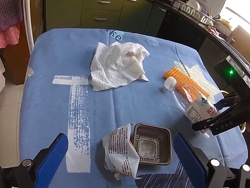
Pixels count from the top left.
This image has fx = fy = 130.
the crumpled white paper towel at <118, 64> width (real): 12.7 centimeters
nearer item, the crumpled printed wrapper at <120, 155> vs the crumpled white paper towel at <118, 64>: The crumpled printed wrapper
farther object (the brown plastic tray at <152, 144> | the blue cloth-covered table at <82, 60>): The blue cloth-covered table
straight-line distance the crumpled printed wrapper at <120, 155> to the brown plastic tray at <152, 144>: 8.2 centimeters
